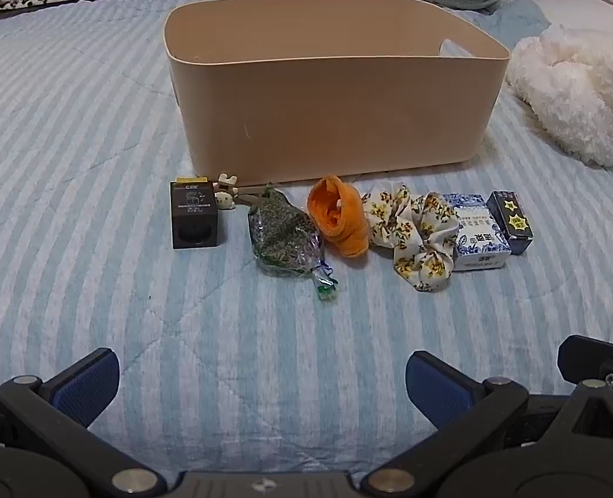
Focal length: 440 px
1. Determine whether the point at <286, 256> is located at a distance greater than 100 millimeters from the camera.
yes
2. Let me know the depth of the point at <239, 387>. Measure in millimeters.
250
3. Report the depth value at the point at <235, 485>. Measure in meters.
0.059
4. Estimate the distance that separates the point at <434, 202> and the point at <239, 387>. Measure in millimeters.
176
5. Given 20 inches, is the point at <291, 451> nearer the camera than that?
yes
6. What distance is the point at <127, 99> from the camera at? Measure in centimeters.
43.6
